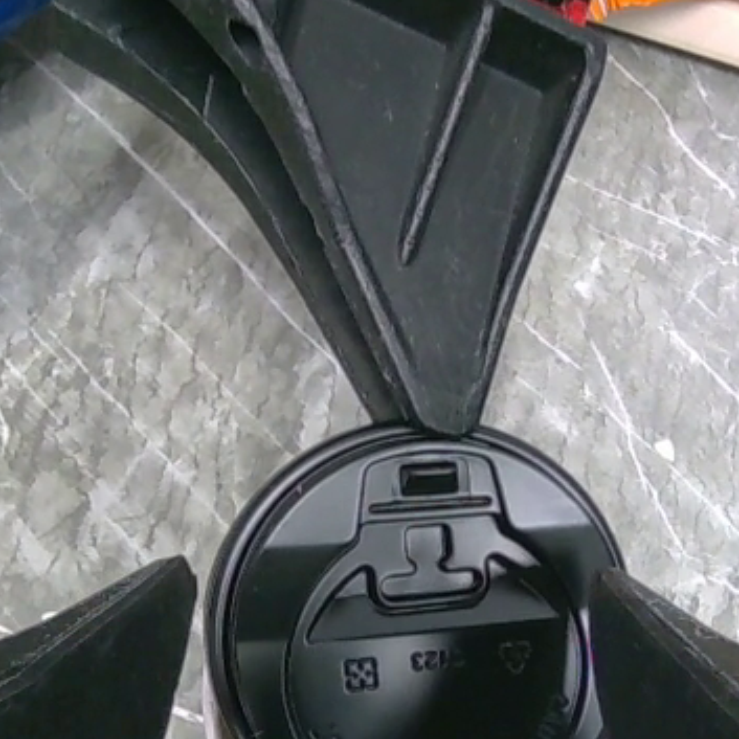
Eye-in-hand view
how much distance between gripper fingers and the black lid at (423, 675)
20 mm.
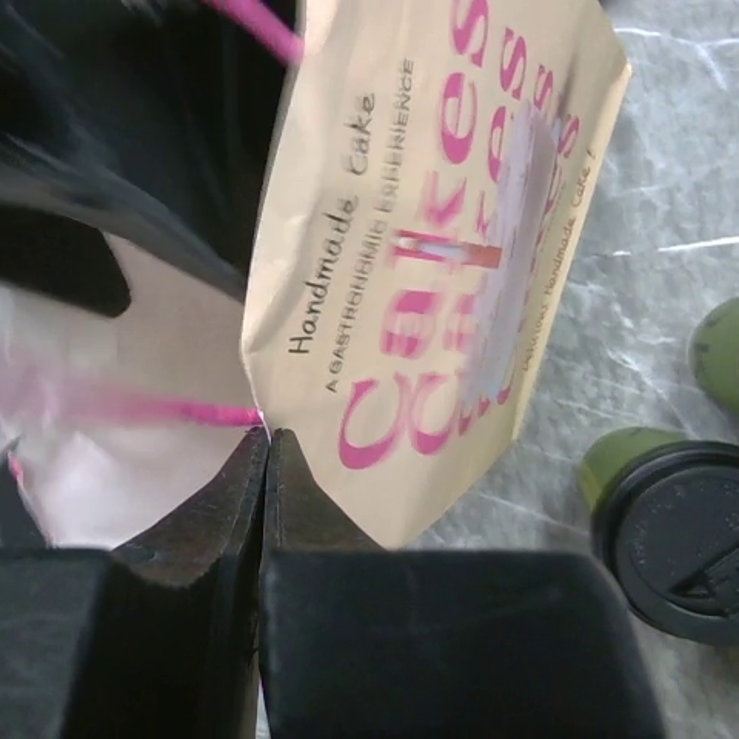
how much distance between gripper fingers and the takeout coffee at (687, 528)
212 mm.
